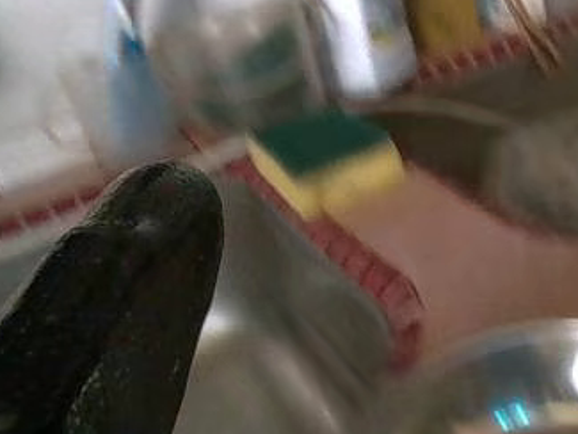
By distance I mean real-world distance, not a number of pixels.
> How far is point 546,160 away from point 258,6? Reply in plain English.
That's roughly 259 mm.
> In this picture, how far from the camera is point 301,429? Reply in plain English.
It's about 478 mm away.
> Quick one: depth of point 80,141? Reply in plain English.
Roughly 583 mm.
> What's the depth of point 546,160 in this frame? Reply in plain English.
Roughly 561 mm from the viewpoint.
> So how far away from us is point 171,116 in this picture? Reply in plain English.
Roughly 552 mm.
> What's the range from the camera to point 25,120? Reply in plain English.
Close to 569 mm.
> For the log: distance between point 107,166 and point 80,141? Reply in plain English.
My estimate is 43 mm.
